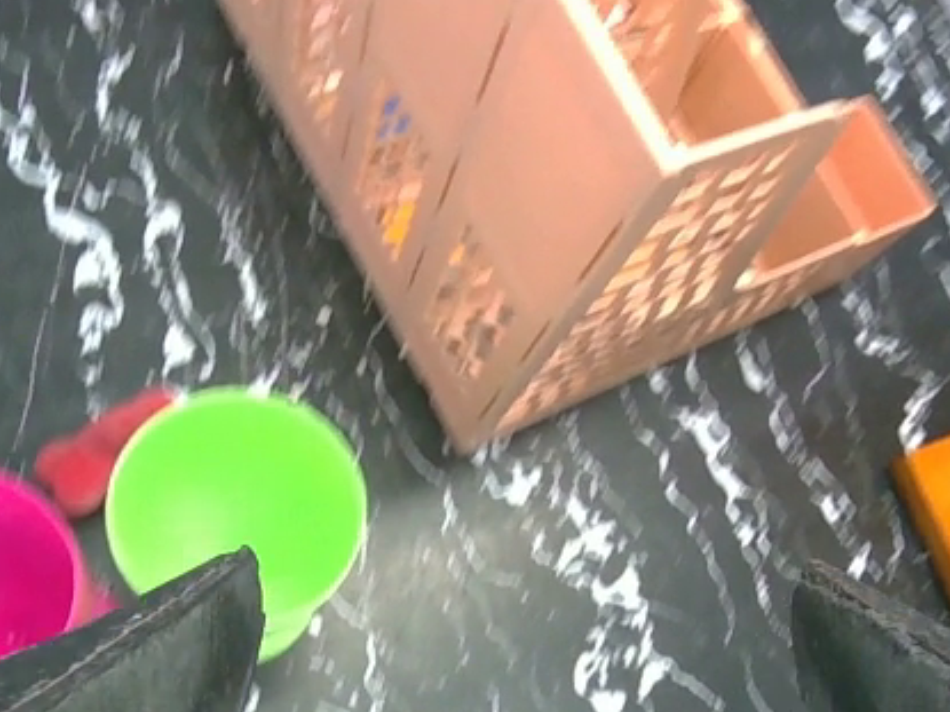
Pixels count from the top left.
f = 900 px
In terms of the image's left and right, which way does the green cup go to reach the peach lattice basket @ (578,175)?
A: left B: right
B: right
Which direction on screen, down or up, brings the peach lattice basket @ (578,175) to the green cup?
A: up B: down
B: down
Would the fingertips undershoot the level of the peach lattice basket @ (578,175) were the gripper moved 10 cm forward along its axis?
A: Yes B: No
A: Yes
